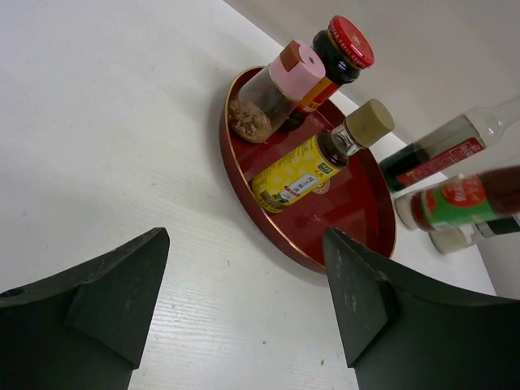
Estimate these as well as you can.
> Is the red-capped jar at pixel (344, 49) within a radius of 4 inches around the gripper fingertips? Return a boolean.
false
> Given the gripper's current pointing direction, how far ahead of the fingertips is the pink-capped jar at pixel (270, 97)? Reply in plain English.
Along the tool axis, the pink-capped jar at pixel (270, 97) sits beyond the tool tip by 8.0 inches.
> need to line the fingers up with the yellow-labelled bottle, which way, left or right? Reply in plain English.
For alignment with the yellow-labelled bottle, the direction of travel is right.
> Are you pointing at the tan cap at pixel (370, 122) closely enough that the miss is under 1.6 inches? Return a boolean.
false
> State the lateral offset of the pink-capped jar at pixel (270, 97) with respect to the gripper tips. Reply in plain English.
The side offset from the fingertips to the pink-capped jar at pixel (270, 97) works out to 0.8 inches right.
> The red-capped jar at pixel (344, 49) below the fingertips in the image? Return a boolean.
False.
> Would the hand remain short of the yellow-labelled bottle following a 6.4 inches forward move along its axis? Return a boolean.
false
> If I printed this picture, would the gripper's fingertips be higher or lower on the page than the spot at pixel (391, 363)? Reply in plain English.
The gripper's fingertips are higher in the picture.
